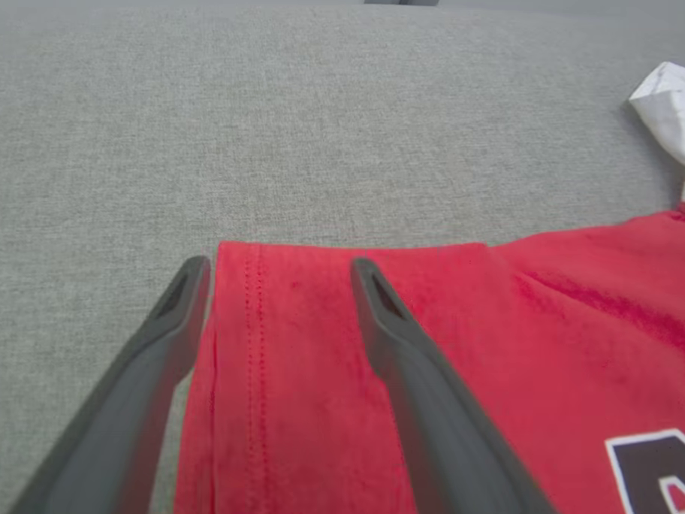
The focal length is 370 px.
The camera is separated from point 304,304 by 148 mm.
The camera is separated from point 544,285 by 170 mm.
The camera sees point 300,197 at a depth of 169 mm.
